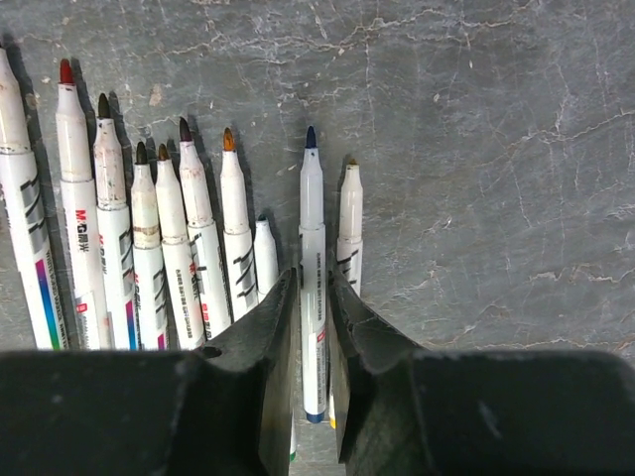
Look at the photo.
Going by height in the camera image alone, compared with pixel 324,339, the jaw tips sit higher.
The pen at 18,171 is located 4.1 inches from the end effector's fingertips.
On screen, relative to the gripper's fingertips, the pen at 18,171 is higher.
